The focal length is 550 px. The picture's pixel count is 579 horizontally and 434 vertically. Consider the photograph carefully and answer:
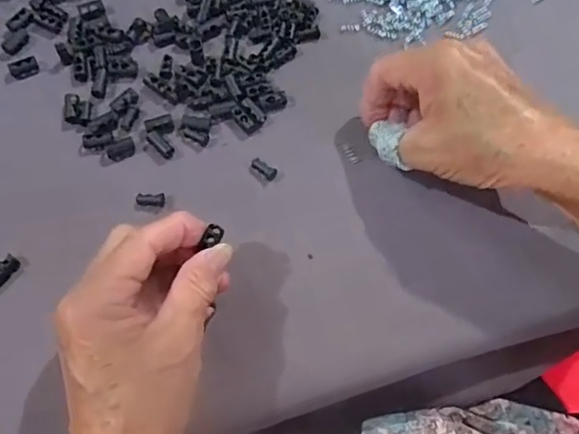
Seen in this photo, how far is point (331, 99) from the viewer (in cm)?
36.6

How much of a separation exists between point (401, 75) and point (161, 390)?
209 mm

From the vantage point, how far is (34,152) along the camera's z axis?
1.133ft

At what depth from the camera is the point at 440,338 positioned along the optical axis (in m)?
0.309

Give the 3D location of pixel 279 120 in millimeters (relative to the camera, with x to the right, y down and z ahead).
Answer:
(-7, -63, 359)

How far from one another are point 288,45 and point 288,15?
25 millimetres

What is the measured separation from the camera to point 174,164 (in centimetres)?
34.4

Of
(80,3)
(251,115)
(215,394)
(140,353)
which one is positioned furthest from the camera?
(80,3)

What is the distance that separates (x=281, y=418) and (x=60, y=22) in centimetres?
30.1

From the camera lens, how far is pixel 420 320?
1.028 ft

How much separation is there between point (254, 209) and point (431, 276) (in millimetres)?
111

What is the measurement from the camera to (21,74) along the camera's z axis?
0.366 m

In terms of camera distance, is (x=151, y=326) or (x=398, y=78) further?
(x=398, y=78)

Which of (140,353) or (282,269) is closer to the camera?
(140,353)

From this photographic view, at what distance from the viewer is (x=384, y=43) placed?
0.389 meters

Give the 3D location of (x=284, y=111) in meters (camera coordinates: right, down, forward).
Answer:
(-0.003, -0.069, 0.361)

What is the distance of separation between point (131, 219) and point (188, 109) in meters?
0.083

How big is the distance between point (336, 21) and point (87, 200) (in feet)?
0.696

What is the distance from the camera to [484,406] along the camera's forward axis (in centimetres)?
38.1

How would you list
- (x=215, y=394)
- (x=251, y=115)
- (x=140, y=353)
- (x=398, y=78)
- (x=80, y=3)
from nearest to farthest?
(x=140, y=353), (x=215, y=394), (x=398, y=78), (x=251, y=115), (x=80, y=3)

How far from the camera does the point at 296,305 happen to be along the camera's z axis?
310 millimetres

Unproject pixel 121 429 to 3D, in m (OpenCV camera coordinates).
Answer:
(-0.069, 0.088, 0.228)

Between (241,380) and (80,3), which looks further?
(80,3)
